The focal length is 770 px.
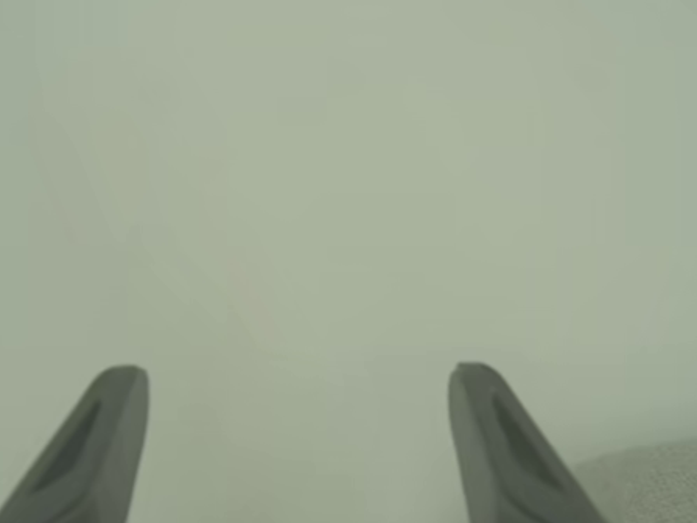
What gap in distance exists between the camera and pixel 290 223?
1.436ft

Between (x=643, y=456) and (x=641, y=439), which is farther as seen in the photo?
(x=641, y=439)

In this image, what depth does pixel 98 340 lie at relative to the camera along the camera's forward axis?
0.465 meters

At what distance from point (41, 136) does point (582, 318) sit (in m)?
0.321

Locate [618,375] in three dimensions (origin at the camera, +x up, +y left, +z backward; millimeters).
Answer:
(-68, -160, -456)

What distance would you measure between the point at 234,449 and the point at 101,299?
0.126 meters

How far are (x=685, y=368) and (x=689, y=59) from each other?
172mm

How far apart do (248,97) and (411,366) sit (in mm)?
180

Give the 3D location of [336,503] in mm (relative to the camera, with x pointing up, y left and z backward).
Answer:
(-161, 8, -495)

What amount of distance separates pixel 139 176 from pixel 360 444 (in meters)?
0.210

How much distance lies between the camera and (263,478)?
19.38 inches

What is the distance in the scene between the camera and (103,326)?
0.463 m

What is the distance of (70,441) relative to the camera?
9.2cm

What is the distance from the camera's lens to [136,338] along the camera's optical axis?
0.464 m

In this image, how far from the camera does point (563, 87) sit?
41.0 centimetres

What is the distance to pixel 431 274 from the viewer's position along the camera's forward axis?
1.454 feet

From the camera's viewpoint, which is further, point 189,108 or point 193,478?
point 193,478

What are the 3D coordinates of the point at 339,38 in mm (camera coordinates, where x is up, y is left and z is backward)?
(112, 5, -407)

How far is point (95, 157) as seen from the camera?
0.431 m

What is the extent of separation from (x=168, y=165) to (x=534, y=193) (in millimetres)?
200

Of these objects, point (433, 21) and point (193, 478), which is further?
point (193, 478)
